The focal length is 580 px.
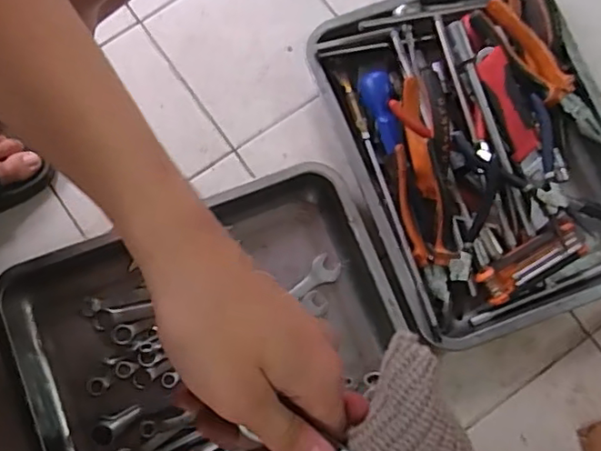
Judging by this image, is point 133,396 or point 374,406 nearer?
point 374,406

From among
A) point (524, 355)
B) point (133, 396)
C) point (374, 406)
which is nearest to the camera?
point (374, 406)

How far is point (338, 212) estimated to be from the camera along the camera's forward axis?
643mm

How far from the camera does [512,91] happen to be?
0.678 m

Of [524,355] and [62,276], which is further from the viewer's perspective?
[524,355]

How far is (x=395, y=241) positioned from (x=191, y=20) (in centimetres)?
36.6

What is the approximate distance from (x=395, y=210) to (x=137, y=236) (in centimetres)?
46.5

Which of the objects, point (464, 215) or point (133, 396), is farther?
point (464, 215)

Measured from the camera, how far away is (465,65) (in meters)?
0.669

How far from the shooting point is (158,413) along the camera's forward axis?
585 mm

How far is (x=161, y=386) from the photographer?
59.8 centimetres

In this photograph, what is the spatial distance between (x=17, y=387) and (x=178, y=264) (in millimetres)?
465

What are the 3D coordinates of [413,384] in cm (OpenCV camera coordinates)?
(4.8, 6.8, 25.2)

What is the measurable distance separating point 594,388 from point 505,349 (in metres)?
0.101

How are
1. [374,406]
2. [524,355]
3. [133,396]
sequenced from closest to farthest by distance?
[374,406] → [133,396] → [524,355]

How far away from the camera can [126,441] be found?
573mm

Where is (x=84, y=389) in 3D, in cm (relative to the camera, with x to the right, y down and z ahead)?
(-23.2, 17.6, 59.0)

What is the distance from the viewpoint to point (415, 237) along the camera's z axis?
2.132 feet

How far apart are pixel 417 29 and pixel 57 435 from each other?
1.979 ft

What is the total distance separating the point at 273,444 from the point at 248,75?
533 mm

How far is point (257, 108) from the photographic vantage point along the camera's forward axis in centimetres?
69.0

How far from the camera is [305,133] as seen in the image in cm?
68.1

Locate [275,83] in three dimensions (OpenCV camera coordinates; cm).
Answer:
(-3.1, -16.9, 70.2)
